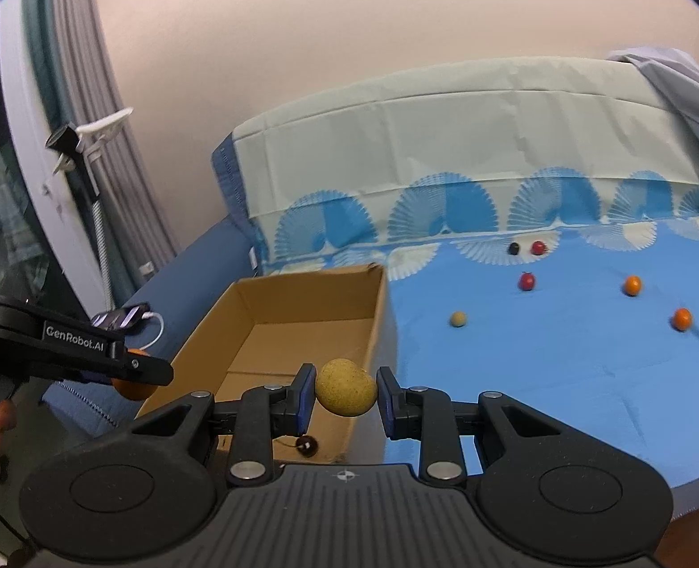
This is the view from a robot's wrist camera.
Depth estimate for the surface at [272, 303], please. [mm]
605
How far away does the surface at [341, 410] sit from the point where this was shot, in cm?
12.2
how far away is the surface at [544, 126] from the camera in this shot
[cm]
63.4
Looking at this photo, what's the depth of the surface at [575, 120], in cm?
60.4
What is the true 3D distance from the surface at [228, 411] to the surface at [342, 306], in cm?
48.8
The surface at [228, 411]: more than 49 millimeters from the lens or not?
yes
